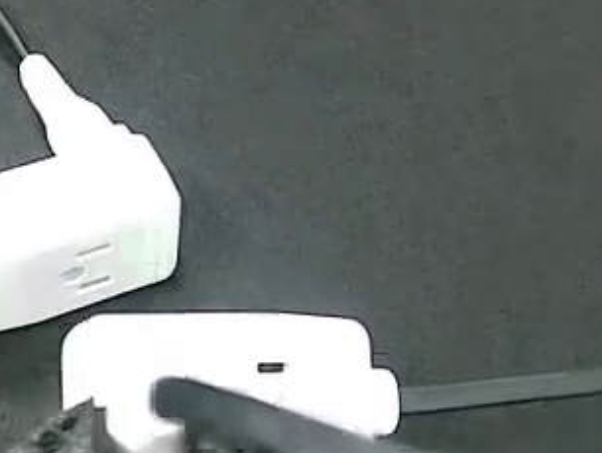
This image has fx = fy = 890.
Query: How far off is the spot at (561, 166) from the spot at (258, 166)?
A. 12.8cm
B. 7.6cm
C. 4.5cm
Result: B.
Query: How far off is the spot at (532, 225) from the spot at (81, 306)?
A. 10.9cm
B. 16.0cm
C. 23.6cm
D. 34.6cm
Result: A.
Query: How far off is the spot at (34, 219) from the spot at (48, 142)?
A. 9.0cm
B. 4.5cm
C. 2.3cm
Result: B.
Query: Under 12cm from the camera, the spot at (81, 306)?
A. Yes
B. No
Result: B.
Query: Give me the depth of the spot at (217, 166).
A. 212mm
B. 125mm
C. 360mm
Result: A.
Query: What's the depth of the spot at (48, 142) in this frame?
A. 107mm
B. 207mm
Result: B.
